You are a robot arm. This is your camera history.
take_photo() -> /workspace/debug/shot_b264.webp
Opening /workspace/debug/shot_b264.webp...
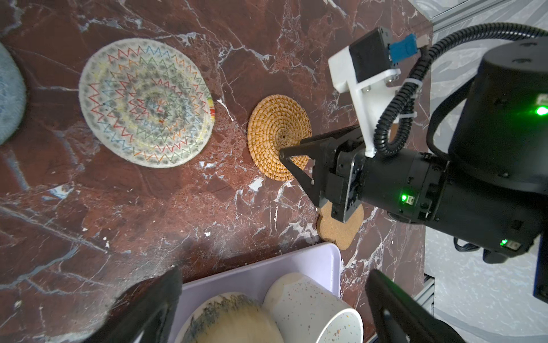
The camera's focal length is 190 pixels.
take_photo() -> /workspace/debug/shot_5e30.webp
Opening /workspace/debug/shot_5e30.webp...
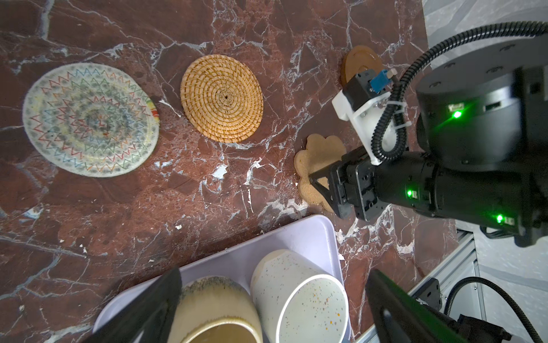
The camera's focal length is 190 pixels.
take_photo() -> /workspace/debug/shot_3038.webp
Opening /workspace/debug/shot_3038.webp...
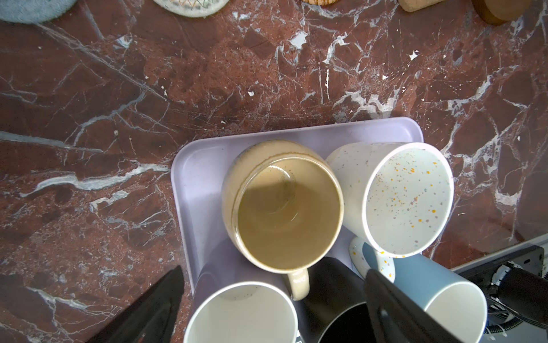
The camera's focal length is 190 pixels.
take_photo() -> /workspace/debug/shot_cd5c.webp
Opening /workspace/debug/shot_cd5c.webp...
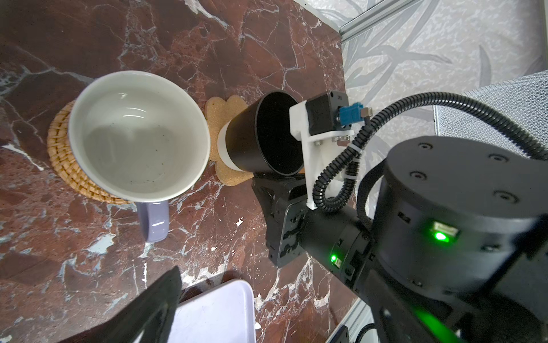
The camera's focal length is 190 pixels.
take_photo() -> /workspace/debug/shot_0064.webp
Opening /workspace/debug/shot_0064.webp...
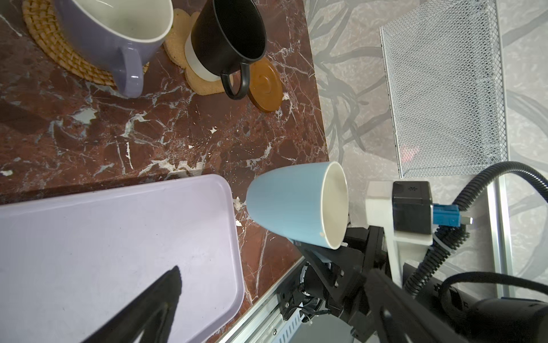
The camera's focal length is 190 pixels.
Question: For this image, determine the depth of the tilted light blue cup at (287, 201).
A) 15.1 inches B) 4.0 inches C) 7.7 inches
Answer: C

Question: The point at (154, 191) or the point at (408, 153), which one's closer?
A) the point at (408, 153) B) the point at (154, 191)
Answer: B

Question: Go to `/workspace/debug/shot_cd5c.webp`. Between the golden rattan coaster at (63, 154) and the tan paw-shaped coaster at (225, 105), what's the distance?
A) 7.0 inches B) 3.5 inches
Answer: A

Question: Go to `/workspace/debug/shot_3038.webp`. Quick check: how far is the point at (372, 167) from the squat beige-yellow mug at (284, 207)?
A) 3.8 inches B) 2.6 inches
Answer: A

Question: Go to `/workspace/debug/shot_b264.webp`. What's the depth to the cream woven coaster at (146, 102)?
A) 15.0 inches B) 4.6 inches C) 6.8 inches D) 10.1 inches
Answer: C

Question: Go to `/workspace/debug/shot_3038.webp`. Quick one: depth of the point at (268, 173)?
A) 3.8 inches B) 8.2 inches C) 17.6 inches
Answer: B

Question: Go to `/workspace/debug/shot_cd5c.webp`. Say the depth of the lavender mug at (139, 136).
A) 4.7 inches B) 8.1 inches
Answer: B

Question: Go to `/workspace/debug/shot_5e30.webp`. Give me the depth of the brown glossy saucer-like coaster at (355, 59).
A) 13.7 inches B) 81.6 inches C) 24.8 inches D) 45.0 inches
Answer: A

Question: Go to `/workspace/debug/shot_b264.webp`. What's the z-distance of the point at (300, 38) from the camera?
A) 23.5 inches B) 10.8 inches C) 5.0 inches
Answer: B

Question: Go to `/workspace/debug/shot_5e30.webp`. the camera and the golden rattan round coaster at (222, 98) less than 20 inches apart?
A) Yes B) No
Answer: A

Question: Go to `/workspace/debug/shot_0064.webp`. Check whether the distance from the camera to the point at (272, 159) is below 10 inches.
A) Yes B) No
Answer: B

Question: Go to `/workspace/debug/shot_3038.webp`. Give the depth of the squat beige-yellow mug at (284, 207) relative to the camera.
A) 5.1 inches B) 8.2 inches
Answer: B

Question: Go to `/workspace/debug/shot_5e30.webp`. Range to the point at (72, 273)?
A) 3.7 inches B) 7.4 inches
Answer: B

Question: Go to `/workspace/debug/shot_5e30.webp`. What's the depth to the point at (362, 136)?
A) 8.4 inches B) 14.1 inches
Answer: A

